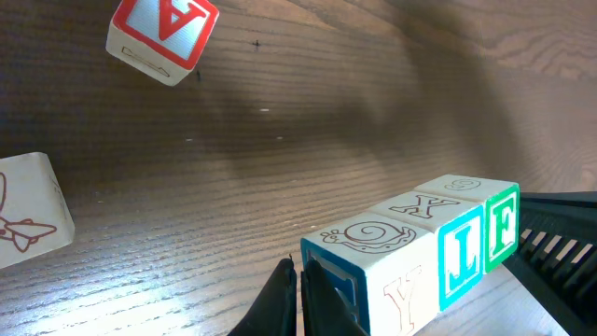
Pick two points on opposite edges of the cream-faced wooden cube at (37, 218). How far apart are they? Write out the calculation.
Actual size ~ 3.0 cm
Endpoints: (37, 153), (37, 255)
Size in the image = 255 - 153 = 102 px
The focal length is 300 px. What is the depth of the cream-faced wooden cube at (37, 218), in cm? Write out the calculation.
Distance = focal length * actual size / size in the image = 300 * 3.0 / 102 = 8.8 cm
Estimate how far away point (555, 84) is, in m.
0.451
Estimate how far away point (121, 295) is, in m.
0.128
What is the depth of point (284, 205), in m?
0.175
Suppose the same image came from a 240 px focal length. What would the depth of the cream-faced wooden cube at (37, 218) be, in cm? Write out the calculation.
Distance = focal length * actual size / size in the image = 240 * 3.0 / 102 = 7.1 cm
